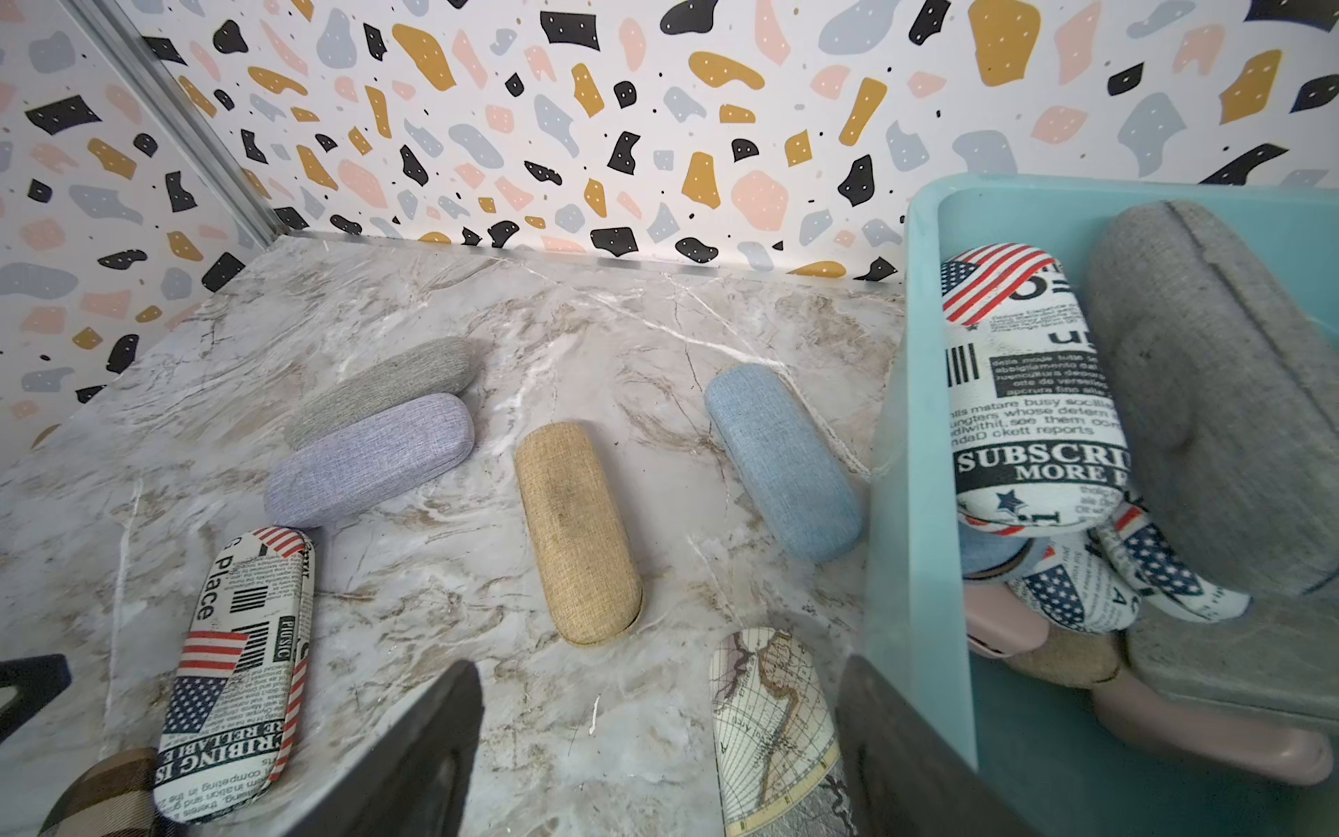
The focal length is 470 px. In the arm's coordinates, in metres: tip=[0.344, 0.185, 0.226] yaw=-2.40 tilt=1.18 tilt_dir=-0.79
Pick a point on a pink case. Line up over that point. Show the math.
Pink case: pixel (1155, 725)
Where the gripper would land: (702, 787)
Error right in the image ≈ 0.209 m
Error up in the image ≈ 0.018 m
Image right, in the arm's axes = (cos(yaw), sin(yaw)) = (cos(-2.40), sin(-2.40)) = (-0.737, -0.675)
Image up, in the arm's axes = (-sin(yaw), cos(yaw)) = (0.675, -0.737)
Move = error right * image right + error up * image up = 0.209 * (-0.737, -0.675) + 0.018 * (0.675, -0.737) = (-0.142, -0.154) m
Target = tip + move = (0.344, 0.185) + (-0.142, -0.154) = (0.202, 0.031) m
Distance to move = sqrt((-0.142)^2 + (-0.154)^2) = 0.209 m
Already lined up (within 0.02 m)? 0.209 >= 0.02, so no
